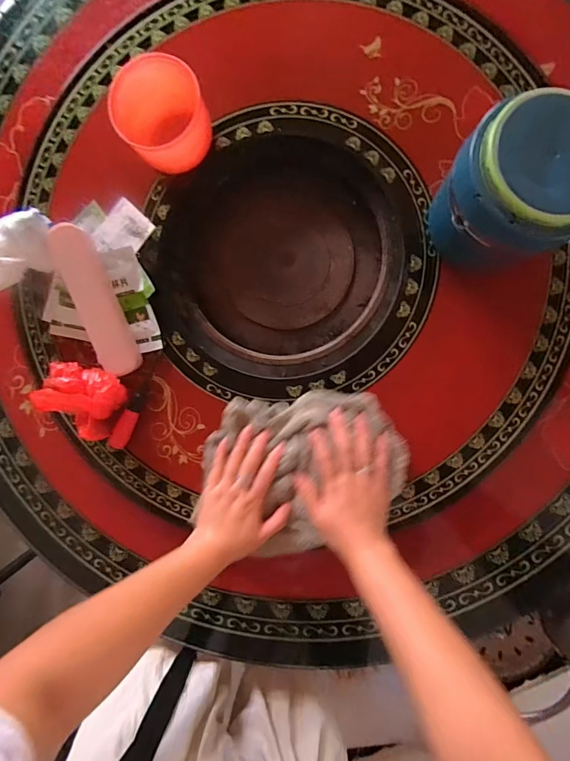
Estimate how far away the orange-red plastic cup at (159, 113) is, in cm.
50.1
